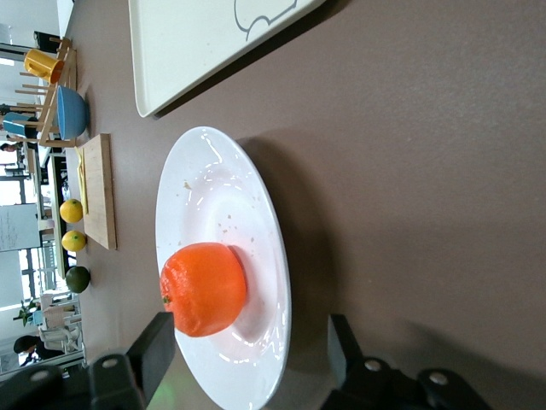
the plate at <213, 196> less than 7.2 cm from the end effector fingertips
No

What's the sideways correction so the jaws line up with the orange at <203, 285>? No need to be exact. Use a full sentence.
To be in line with the orange at <203, 285>, the fingertips should slide 0.04 m left.

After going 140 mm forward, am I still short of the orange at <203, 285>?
No

